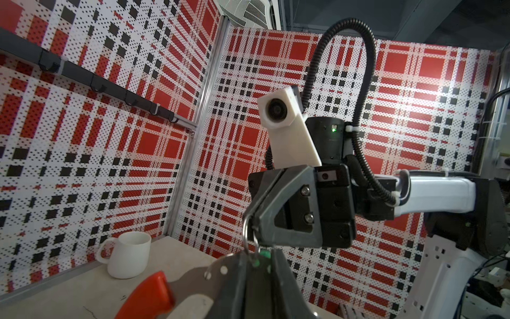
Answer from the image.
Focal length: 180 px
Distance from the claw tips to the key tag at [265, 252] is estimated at 0.5 inches.
